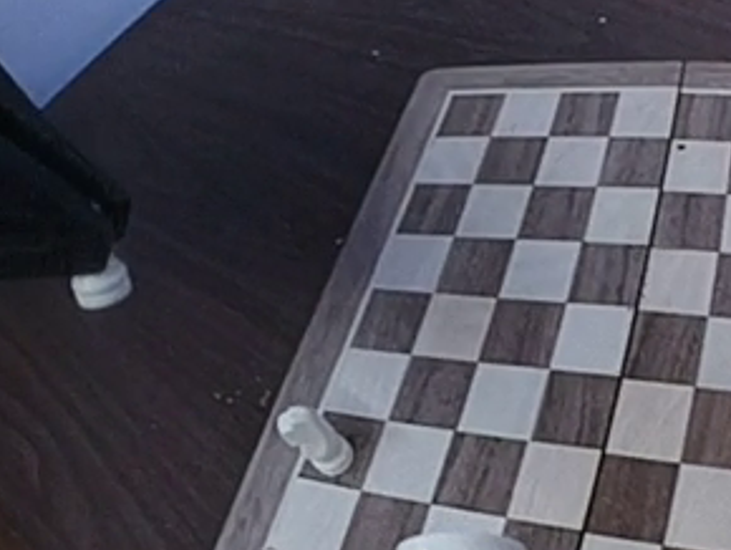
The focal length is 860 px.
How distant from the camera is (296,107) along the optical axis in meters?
0.53

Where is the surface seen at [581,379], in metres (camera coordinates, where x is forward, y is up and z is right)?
(0.312, -0.039, 0.081)

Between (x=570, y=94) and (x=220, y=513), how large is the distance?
0.26 meters

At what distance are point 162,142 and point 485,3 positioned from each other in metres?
0.23

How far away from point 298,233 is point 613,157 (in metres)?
0.17

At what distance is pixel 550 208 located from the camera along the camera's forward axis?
369 mm

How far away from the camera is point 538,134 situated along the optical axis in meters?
0.40

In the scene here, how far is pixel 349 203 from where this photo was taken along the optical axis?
0.46 meters

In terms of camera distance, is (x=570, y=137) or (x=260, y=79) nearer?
(x=570, y=137)

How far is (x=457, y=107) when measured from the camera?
0.43 m

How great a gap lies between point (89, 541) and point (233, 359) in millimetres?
116

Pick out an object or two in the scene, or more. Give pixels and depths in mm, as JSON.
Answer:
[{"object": "board", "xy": [560, 334], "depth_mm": 328}]

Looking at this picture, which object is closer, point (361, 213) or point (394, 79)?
point (361, 213)

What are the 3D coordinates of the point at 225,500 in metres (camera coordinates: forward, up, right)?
(0.374, -0.101, -0.064)

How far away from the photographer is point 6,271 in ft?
0.69

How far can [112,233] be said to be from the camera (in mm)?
212

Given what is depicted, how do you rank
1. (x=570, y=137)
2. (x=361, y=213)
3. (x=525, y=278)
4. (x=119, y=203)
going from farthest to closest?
(x=361, y=213)
(x=570, y=137)
(x=525, y=278)
(x=119, y=203)

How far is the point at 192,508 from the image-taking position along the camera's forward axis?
37.8cm
